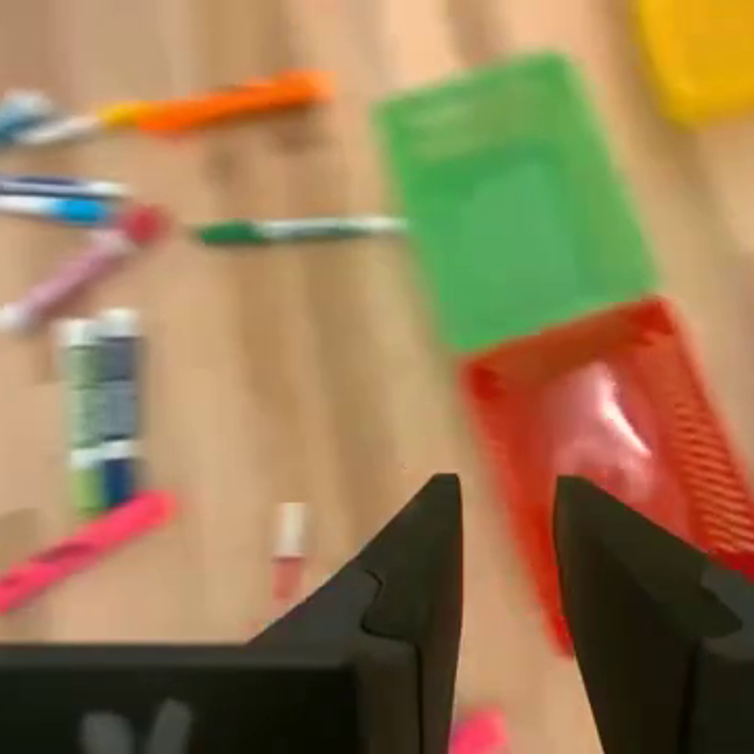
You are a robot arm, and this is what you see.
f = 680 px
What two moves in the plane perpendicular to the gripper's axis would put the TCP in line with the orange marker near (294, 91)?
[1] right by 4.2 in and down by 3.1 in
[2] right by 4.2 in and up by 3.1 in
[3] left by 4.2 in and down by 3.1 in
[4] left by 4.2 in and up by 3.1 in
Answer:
[4] left by 4.2 in and up by 3.1 in
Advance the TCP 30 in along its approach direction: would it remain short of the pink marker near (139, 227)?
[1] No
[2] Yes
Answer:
[1] No
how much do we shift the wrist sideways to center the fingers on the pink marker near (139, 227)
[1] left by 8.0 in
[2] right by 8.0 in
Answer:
[1] left by 8.0 in
